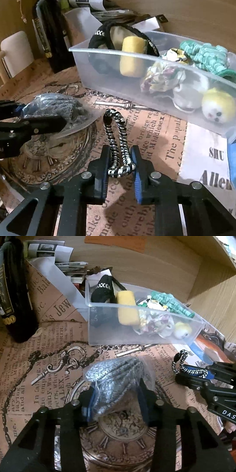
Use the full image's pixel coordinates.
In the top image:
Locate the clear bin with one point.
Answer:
(166, 105)

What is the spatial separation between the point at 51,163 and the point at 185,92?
0.167 metres

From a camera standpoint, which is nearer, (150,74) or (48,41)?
(150,74)

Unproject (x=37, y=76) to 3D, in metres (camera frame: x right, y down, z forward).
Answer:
(-0.229, -0.117, 0.321)

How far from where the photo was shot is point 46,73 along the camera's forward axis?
0.333 m

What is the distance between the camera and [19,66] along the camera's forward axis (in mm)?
269

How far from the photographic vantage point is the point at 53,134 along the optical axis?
0.150m

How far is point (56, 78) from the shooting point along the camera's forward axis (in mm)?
281

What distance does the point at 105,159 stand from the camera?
9.6cm

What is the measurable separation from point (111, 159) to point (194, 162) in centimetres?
8.9

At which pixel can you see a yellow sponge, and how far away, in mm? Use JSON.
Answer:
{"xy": [131, 59], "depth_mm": 139}

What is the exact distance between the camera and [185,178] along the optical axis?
0.111 m

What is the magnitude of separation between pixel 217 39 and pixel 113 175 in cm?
40.7

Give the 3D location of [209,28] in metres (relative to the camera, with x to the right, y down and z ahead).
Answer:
(0.248, -0.241, 0.239)

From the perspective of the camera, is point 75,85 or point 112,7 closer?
point 75,85

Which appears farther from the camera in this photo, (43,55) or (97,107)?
(43,55)

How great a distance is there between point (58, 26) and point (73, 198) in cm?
34.6

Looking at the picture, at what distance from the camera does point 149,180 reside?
76mm

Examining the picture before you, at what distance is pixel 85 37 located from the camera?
280mm
